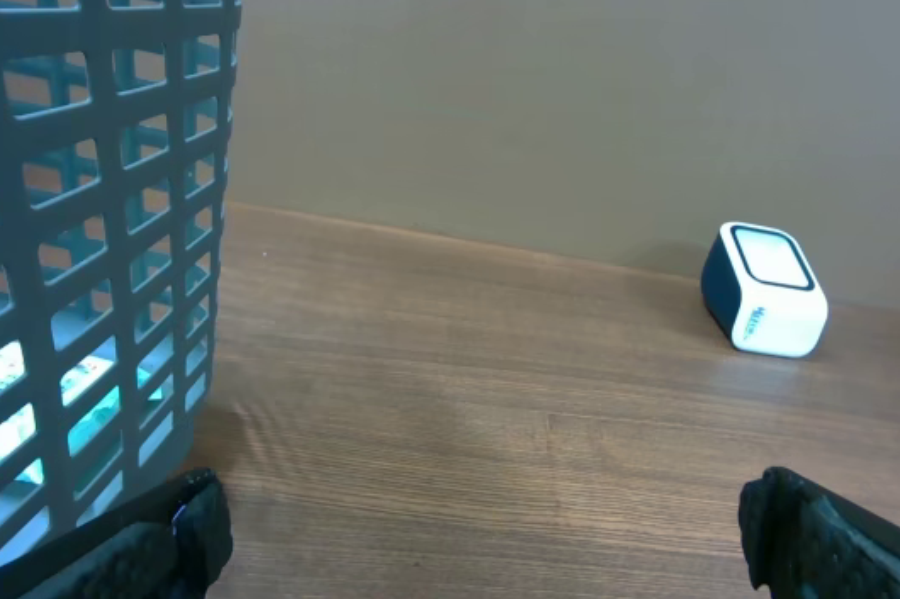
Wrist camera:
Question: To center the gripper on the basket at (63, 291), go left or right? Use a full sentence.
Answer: For alignment with the basket at (63, 291), the direction of travel is left.

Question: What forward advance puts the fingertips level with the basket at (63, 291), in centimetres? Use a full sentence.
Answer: In the gripper's forward direction, the gap from the tips to the basket at (63, 291) measures 6.9 cm.

